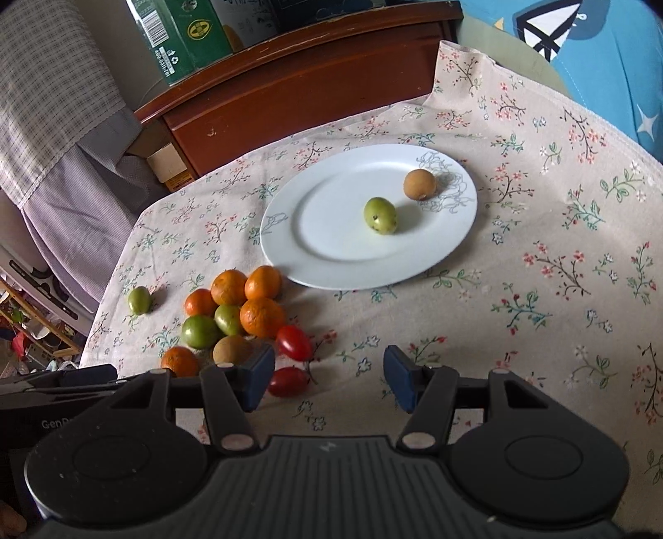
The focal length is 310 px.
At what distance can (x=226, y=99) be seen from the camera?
0.374 meters

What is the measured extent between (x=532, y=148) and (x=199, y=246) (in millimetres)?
397

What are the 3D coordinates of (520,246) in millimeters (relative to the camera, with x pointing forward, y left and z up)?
(208, -151, 26)

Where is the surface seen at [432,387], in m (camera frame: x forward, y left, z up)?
(0.081, -0.030, -0.031)

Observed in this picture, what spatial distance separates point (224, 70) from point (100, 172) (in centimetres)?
37.1

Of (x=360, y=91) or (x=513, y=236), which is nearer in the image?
(x=513, y=236)

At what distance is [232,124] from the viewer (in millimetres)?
406

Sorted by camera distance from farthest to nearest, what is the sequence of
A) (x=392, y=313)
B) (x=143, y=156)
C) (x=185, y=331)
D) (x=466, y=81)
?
(x=143, y=156), (x=466, y=81), (x=185, y=331), (x=392, y=313)

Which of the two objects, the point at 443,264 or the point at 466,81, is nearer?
the point at 443,264

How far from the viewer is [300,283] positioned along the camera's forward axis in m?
0.237

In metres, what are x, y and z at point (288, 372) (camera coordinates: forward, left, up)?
(0.189, 0.025, -0.059)

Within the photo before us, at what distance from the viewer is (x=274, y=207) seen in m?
0.316

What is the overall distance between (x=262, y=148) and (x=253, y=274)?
284 mm

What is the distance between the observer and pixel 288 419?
183 mm

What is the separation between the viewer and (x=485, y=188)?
0.857ft

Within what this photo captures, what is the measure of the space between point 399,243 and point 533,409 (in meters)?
0.190

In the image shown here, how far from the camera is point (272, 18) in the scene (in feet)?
1.539

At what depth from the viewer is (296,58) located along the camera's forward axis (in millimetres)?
338

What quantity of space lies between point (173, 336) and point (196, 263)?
9.8cm

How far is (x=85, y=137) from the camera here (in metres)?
0.440

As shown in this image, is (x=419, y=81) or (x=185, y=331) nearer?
(x=185, y=331)

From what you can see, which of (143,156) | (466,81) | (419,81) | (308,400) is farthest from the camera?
(143,156)

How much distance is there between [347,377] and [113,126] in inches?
28.15
